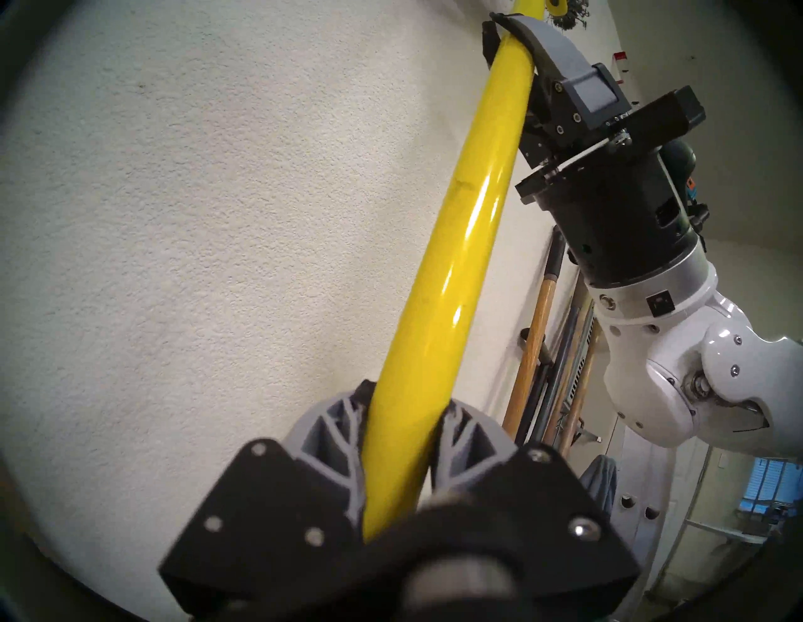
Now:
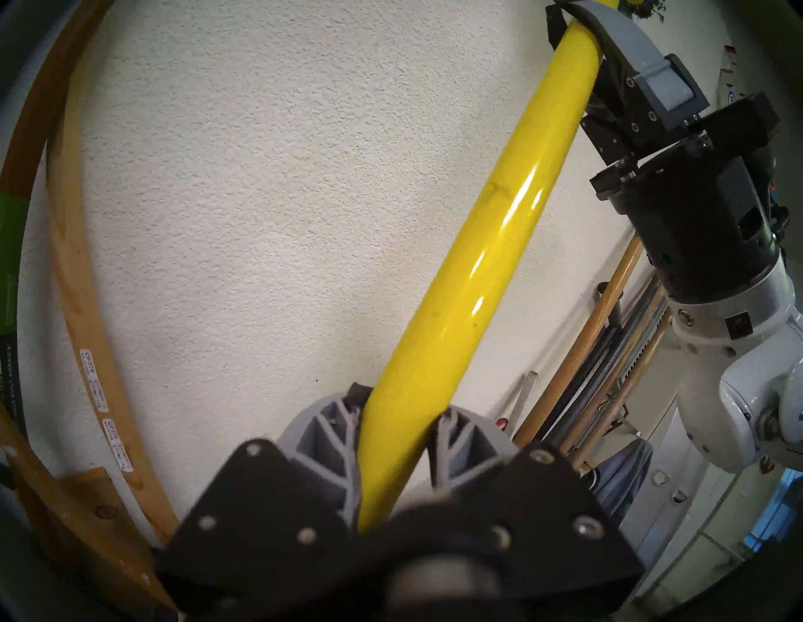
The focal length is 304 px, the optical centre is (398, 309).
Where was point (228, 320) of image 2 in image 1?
[134, 497]
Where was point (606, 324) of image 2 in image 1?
[538, 363]
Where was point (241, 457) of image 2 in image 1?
on the gripper
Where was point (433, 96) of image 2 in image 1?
[309, 213]
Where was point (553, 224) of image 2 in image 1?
hidden
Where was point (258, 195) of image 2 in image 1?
[130, 367]
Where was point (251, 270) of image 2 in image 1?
[141, 444]
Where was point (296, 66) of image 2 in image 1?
[143, 221]
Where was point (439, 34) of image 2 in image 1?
[304, 146]
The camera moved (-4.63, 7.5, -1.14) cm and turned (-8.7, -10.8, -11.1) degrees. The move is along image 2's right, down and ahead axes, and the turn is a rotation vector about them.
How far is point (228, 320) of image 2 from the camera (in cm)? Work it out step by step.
In image 1: (134, 497)
Lens distortion: too large to triangulate
Estimated depth ≈ 28.9 cm
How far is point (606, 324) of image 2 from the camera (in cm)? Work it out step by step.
In image 1: (538, 363)
Lens distortion: too large to triangulate
Estimated depth ≈ 81.9 cm
